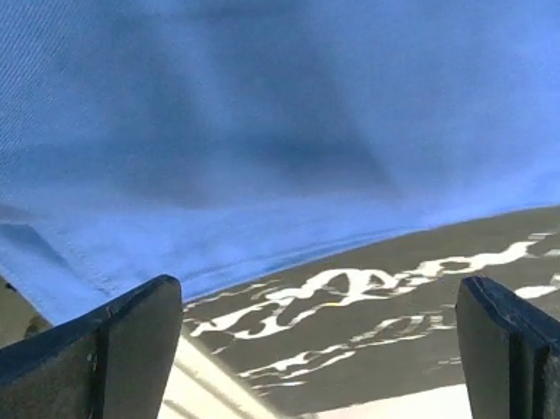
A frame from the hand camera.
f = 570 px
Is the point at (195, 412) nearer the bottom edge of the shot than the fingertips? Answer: Yes.
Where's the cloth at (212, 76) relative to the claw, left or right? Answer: Left.
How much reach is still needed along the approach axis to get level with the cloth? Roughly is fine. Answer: About 1 inch.
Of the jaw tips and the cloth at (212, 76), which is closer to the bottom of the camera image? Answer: The jaw tips are closer to the bottom edge than the cloth at (212, 76).
